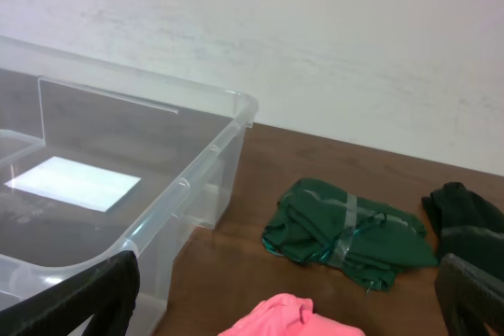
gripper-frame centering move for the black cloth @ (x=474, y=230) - Right by 23.2cm, down by 15.5cm
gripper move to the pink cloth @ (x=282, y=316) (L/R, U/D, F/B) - Left by 0.4cm, down by 13.0cm, forward by 9.1cm
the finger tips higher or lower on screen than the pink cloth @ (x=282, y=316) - Higher
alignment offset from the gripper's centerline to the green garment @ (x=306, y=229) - Right by 2.0cm, down by 11.9cm
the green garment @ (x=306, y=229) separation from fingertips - 22.3cm
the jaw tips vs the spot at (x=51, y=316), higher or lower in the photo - Higher
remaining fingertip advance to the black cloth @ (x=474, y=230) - 23.7cm
